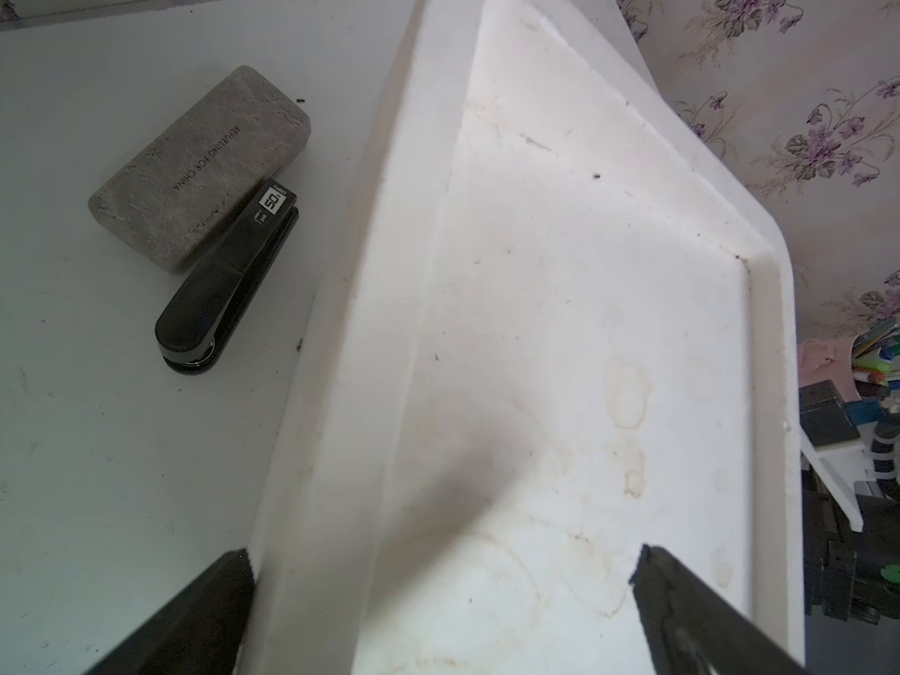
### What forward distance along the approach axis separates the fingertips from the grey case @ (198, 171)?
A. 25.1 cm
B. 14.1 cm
A

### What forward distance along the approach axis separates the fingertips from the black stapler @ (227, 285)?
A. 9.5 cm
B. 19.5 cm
B

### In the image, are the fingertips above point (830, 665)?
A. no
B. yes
B

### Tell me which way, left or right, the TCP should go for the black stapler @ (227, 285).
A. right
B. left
B

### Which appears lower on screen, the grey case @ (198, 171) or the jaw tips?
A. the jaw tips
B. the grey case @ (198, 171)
A

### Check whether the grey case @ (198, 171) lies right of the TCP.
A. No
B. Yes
A

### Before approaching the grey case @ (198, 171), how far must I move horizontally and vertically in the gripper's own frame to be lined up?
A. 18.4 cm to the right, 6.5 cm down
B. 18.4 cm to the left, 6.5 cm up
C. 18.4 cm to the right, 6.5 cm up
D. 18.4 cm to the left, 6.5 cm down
B

